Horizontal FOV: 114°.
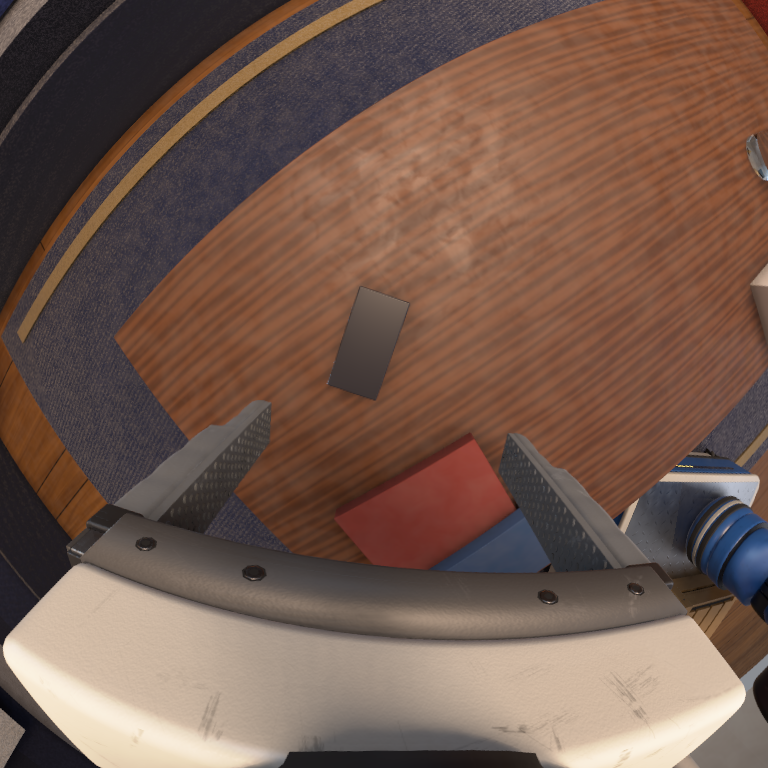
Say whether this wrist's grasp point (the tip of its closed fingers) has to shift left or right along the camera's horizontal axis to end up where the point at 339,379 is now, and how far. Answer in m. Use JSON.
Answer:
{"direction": "left", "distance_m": 0.058}

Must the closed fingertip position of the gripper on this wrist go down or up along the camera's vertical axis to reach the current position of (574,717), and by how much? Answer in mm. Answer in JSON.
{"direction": "down", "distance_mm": 19}

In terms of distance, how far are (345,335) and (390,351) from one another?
0.191ft

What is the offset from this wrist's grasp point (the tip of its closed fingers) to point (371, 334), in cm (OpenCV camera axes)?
(-1.7, -9.0, 26.1)

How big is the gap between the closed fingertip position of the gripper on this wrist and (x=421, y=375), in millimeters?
289

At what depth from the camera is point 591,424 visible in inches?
19.81

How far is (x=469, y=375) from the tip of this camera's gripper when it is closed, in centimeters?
30.4

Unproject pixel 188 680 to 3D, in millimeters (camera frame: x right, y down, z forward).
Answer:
(-27, 41, 38)

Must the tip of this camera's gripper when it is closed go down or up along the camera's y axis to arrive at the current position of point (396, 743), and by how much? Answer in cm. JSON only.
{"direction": "down", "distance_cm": 1.6}

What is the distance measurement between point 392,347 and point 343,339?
6.1 cm

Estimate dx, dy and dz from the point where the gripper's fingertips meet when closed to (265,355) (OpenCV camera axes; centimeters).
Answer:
(-15.5, -6.6, 27.8)

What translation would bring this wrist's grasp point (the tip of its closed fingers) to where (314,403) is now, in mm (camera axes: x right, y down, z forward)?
(-93, -4, 292)

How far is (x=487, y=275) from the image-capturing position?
458 millimetres

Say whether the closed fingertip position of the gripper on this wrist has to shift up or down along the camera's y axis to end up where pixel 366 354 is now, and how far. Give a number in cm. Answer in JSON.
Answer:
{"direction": "up", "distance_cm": 6.6}

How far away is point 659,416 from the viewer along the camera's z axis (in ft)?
1.642

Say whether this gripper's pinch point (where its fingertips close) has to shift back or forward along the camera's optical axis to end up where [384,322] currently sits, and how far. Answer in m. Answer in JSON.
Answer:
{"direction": "forward", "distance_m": 0.257}

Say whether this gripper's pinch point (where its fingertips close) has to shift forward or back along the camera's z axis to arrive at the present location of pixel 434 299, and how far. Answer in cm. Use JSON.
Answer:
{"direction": "forward", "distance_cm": 26.0}

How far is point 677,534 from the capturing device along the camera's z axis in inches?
28.92

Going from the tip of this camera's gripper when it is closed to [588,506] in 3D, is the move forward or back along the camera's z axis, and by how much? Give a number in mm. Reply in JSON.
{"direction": "back", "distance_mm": 80}

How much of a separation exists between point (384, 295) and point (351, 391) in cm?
12.6
